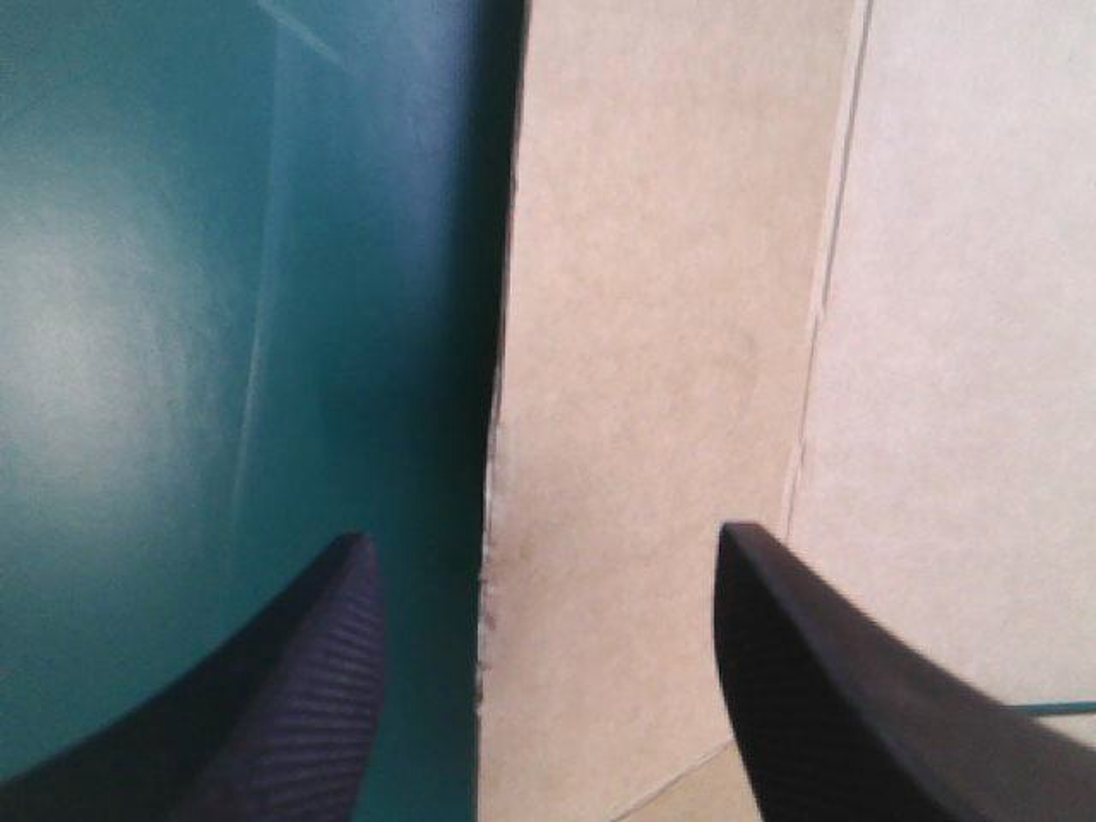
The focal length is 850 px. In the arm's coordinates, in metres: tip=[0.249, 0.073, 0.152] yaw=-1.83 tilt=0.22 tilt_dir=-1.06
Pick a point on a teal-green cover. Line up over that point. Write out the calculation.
Teal-green cover: pixel (154, 309)
Spot straight below the gripper: (493, 433)
Error right in the image ≈ -0.070 m
Error up in the image ≈ 0.033 m
Image right, in the arm's axes = (cos(yaw), sin(yaw)) = (cos(-1.83), sin(-1.83)) = (-0.256, -0.967)
Image up, in the arm's axes = (-sin(yaw), cos(yaw)) = (0.967, -0.256)
Move = error right · image right + error up · image up = -0.070 · (-0.256, -0.967) + 0.033 · (0.967, -0.256) = (0.050, 0.059) m
Goal = tip + move = (0.249, 0.073) + (0.050, 0.059) = (0.299, 0.132) m
Distance to move = √(0.050² + 0.059²) = 0.077 m
Lined up to begin with (within 0.02 m)? 0.077 ≥ 0.02, so no
